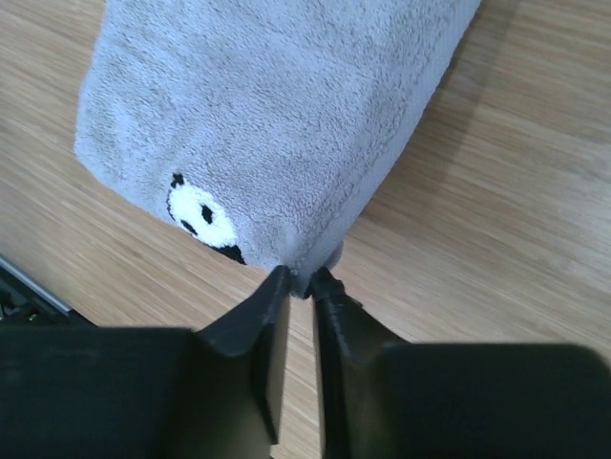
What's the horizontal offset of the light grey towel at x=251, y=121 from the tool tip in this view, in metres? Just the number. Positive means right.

-0.019

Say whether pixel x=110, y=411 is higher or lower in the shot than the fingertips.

lower

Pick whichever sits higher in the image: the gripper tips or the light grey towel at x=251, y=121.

the light grey towel at x=251, y=121

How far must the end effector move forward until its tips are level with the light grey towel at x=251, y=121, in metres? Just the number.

0.043

